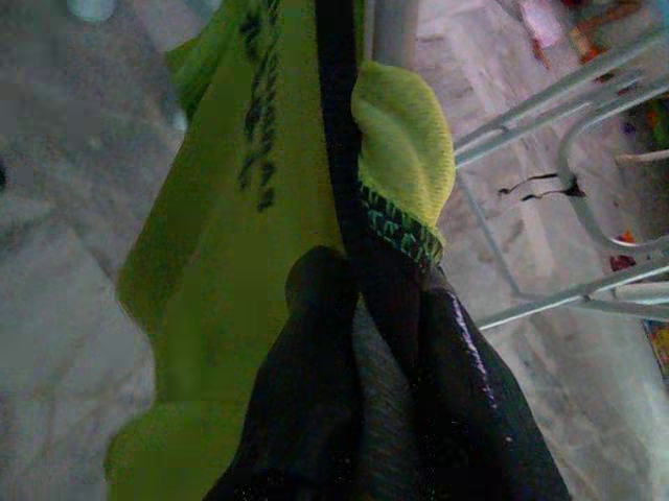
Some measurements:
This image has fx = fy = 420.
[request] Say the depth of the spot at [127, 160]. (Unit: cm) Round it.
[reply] 78
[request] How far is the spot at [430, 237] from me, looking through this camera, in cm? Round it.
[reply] 7
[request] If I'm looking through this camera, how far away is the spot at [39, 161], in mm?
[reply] 707
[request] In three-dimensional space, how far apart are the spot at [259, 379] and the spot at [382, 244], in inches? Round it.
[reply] 1
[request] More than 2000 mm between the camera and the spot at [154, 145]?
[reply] nope
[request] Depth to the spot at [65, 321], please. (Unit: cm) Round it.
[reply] 67
